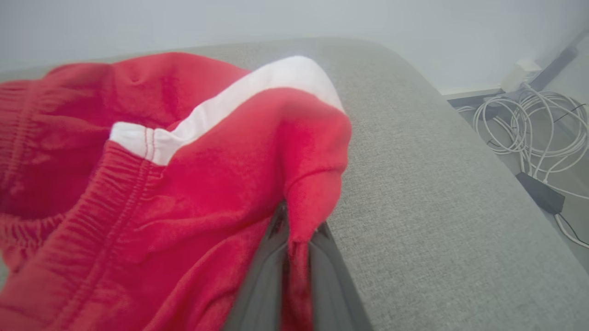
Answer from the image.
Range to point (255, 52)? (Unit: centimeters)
approx. 23.6 centimeters
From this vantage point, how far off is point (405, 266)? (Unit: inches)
approx. 4.9 inches
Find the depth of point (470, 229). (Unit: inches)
approx. 5.5 inches
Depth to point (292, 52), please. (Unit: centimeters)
approx. 23.9 centimeters
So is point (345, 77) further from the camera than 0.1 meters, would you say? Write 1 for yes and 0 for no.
1
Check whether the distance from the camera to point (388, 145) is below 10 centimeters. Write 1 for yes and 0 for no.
0
